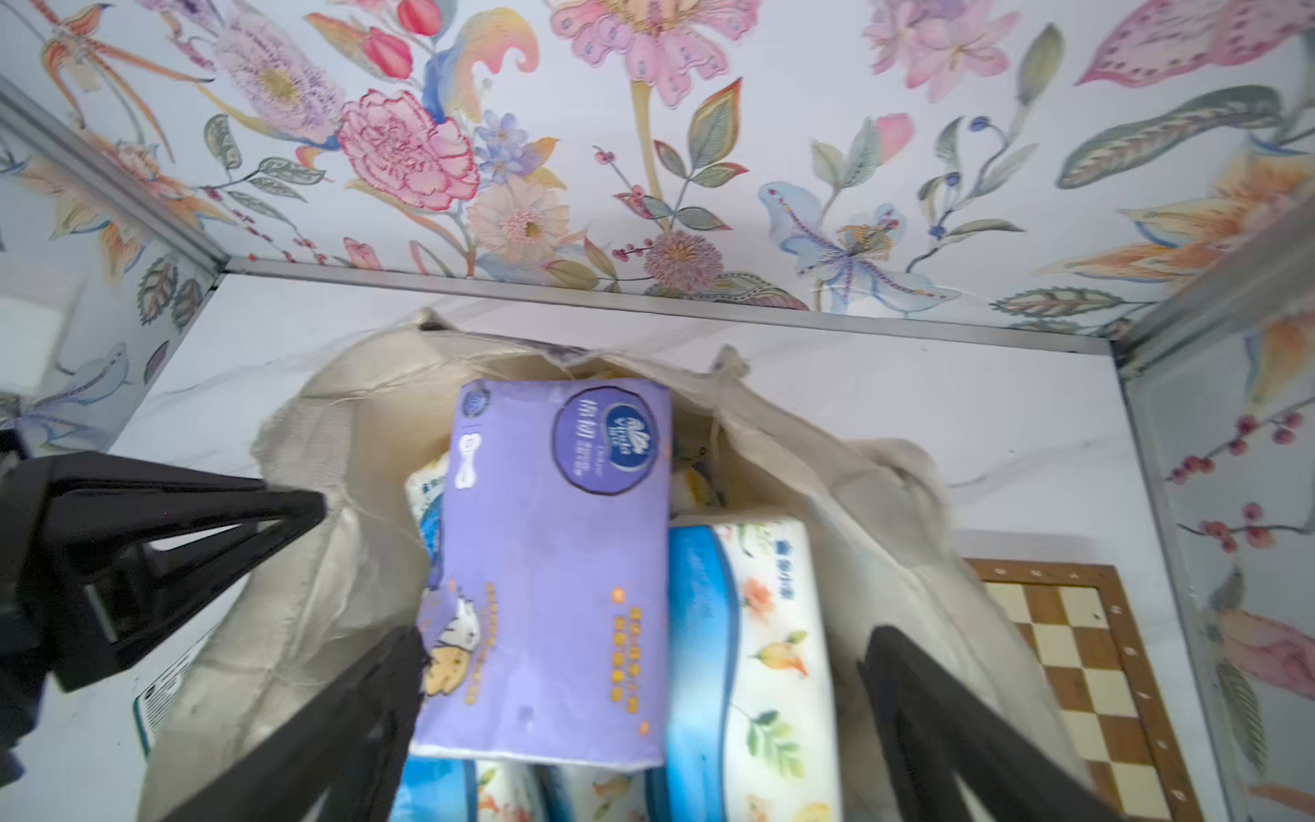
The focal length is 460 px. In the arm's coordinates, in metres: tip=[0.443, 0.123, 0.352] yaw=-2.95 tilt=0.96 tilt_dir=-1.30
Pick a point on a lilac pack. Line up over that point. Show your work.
Lilac pack: pixel (541, 620)
Where the gripper would land: (673, 659)
Error right in the picture ≈ -0.047 m
Error up in the picture ≈ 0.011 m
Picture right, in the arm's axes = (cos(yaw), sin(yaw)) = (cos(-2.95), sin(-2.95)) = (-0.982, -0.190)
Picture up, in the arm's axes = (-sin(yaw), cos(yaw)) = (0.190, -0.982)
Move = error right × picture right + error up × picture up = -0.047 × (-0.982, -0.190) + 0.011 × (0.190, -0.982) = (0.048, -0.002) m
New position = tip + move = (0.443, 0.123) + (0.048, -0.002) = (0.491, 0.121) m
Distance to move = √(0.048² + (-0.002)²) = 0.048 m
Already lined up (within 0.02 m)? 0.048 ≥ 0.02, so no
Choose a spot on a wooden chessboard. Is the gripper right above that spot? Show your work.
Wooden chessboard: pixel (1066, 603)
Where the gripper would land: (673, 659)
Error right in the picture ≈ 0.284 m
Error up in the picture ≈ 0.036 m
Picture right, in the arm's axes = (cos(yaw), sin(yaw)) = (cos(-2.95), sin(-2.95)) = (-0.982, -0.190)
Picture up, in the arm's axes = (-sin(yaw), cos(yaw)) = (0.190, -0.982)
Move = error right × picture right + error up × picture up = 0.284 × (-0.982, -0.190) + 0.036 × (0.190, -0.982) = (-0.272, -0.089) m
New position = tip + move = (0.443, 0.123) + (-0.272, -0.089) = (0.171, 0.034) m
Distance to move = √((-0.272)² + (-0.089)²) = 0.286 m
Lined up (within 0.02 m)? 0.286 ≥ 0.02, so no
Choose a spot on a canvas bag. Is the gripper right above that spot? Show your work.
Canvas bag: pixel (363, 426)
Where the gripper would land: (673, 659)
Error right in the picture ≈ -0.143 m
Error up in the picture ≈ 0.090 m
Picture right, in the arm's axes = (cos(yaw), sin(yaw)) = (cos(-2.95), sin(-2.95)) = (-0.982, -0.190)
Picture up, in the arm's axes = (-sin(yaw), cos(yaw)) = (0.190, -0.982)
Move = error right × picture right + error up × picture up = -0.143 × (-0.982, -0.190) + 0.090 × (0.190, -0.982) = (0.158, -0.061) m
New position = tip + move = (0.443, 0.123) + (0.158, -0.061) = (0.601, 0.062) m
Distance to move = √(0.158² + (-0.061)²) = 0.169 m
Lined up (within 0.02 m)? 0.169 ≥ 0.02, so no
